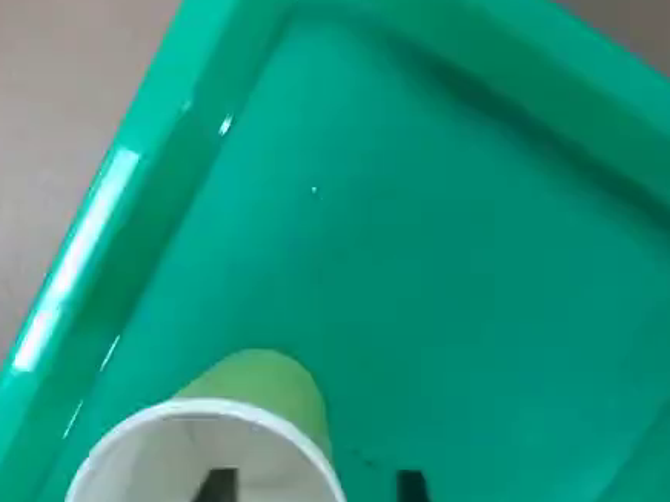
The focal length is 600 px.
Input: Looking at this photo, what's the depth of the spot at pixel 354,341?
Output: approx. 232 millimetres
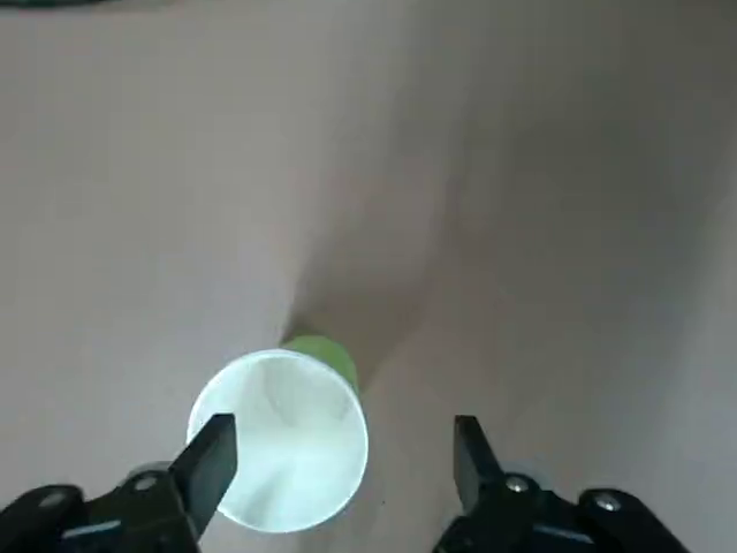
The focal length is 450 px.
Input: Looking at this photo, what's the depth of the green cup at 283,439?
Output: approx. 224 millimetres
